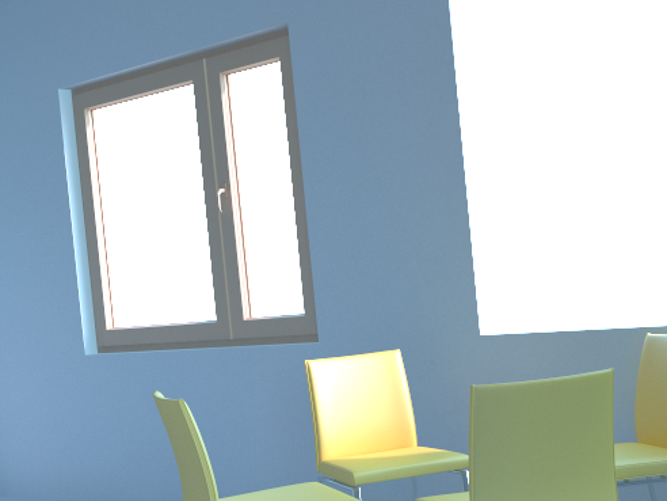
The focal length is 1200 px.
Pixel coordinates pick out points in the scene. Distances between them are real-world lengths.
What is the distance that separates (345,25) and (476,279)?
110cm

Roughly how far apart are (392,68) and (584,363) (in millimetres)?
1291

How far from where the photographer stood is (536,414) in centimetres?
269

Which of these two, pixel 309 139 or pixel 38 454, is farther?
pixel 38 454

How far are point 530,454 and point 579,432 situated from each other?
5.0 inches

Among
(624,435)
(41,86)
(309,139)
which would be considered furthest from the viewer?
(41,86)

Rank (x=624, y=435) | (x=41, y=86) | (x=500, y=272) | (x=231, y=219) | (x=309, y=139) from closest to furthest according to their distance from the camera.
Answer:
(x=624, y=435)
(x=500, y=272)
(x=309, y=139)
(x=231, y=219)
(x=41, y=86)

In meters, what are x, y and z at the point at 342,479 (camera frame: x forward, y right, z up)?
(3.68, 0.03, -0.71)

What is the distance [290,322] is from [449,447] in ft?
2.99

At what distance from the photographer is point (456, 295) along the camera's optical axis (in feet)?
14.1

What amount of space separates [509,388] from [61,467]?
3703 millimetres

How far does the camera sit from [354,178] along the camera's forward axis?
4.58m

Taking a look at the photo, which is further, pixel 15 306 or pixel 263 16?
pixel 15 306

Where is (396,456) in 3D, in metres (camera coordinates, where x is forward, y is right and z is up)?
(3.83, 0.20, -0.66)

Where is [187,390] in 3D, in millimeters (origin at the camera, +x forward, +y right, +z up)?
(5235, -638, -612)

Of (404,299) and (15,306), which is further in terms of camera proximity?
(15,306)

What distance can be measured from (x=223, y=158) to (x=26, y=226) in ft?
4.46

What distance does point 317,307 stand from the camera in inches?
186

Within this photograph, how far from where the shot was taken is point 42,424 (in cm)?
593

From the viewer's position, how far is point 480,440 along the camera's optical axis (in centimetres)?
268

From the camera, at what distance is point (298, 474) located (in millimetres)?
4836

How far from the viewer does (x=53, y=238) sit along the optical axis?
228 inches

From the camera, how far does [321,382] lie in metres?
4.00
